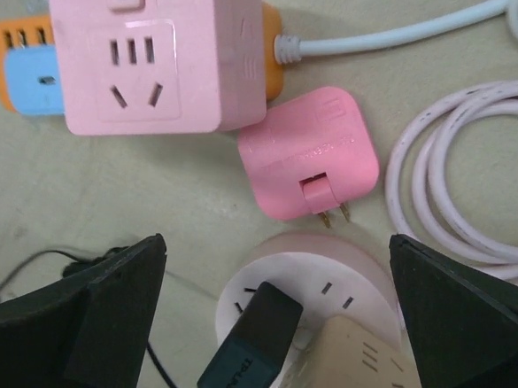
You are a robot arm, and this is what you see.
Prompt: Horizontally speaking, is the pink cube socket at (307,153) between the blue block at (31,66) and the left edge of the image?
Response: No

Prompt: For someone standing in front of the camera and facing it, is the blue block at (31,66) to their right or left?
Response: Right

